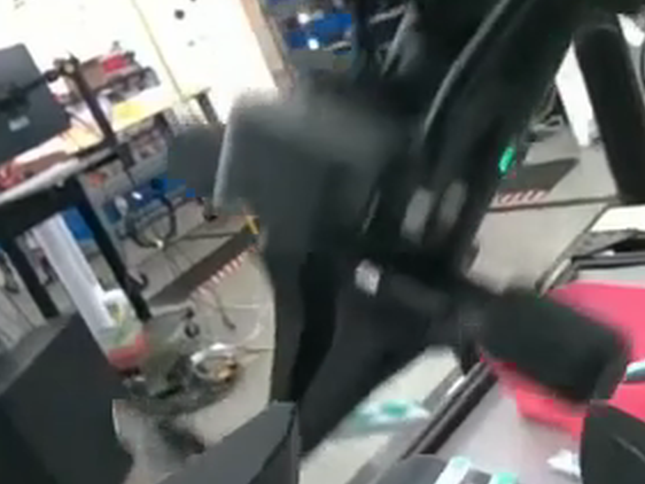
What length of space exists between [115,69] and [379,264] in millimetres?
5433

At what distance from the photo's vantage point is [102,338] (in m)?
3.51

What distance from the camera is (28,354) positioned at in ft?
8.13

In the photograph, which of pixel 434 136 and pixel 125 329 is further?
pixel 125 329

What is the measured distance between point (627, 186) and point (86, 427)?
1885mm

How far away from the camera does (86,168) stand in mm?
3435

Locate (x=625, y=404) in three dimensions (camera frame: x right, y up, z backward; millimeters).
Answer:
(208, -111, -488)

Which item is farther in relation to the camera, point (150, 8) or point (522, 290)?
point (150, 8)

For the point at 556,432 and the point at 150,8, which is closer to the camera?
the point at 556,432

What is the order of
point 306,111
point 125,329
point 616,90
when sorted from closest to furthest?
point 306,111, point 616,90, point 125,329

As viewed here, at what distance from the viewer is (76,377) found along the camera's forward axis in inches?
102.12

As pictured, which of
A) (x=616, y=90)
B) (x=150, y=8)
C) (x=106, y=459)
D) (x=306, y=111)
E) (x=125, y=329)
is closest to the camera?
(x=306, y=111)

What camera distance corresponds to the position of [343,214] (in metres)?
0.20

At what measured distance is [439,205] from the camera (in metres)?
0.24

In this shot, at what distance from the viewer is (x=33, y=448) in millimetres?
2250

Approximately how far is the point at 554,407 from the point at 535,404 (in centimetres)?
2.2

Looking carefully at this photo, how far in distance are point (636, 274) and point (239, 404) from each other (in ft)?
7.43

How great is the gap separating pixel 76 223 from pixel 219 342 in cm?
105.0

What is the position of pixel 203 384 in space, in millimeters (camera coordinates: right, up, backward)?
(-489, -594, -3089)

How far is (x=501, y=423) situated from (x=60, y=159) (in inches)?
132.80

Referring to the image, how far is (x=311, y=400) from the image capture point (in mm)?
273

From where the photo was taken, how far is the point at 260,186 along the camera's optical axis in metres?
0.21

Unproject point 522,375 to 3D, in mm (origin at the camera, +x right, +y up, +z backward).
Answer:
(59, -39, -213)
